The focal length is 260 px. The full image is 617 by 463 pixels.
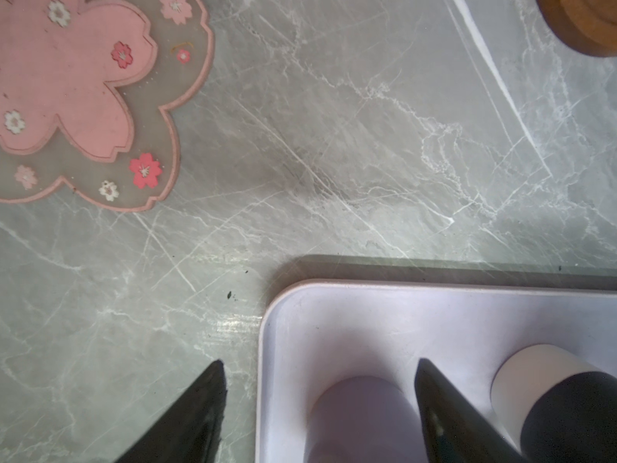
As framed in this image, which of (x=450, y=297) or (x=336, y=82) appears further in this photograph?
(x=450, y=297)

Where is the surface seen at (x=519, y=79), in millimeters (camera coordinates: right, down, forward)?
(125, -84, 146)

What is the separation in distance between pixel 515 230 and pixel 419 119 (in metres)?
0.096

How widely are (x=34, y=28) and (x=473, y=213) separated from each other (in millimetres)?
259

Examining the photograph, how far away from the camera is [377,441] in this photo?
13.4 centimetres

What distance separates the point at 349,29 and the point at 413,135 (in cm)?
6.4

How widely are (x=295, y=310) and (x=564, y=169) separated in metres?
0.193

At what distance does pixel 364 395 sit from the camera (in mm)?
164

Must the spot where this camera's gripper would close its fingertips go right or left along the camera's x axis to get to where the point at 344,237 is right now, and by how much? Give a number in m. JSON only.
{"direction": "right", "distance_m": 0.019}

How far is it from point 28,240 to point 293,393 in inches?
7.20

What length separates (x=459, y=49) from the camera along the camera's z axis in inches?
5.57

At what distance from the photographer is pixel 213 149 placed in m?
0.150

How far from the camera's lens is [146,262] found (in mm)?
163

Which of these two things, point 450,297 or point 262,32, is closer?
point 262,32

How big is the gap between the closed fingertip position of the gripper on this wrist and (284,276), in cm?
7.9

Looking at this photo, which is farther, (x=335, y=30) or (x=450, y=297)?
(x=450, y=297)

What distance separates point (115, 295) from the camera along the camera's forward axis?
16.7 cm

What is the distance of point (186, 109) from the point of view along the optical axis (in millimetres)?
146

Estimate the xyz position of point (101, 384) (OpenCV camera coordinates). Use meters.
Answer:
(-0.136, 0.094, 0.179)

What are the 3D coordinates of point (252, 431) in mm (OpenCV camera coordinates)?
(-40, 135, 192)

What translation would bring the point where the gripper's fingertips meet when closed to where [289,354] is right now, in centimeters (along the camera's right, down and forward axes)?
(-1.6, 2.7, 8.1)

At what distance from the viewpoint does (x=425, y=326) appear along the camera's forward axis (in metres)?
0.175

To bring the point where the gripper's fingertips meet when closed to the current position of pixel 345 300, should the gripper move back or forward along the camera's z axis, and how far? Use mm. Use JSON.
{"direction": "forward", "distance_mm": 74}

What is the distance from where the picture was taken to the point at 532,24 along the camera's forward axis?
141 mm

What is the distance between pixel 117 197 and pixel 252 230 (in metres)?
0.076
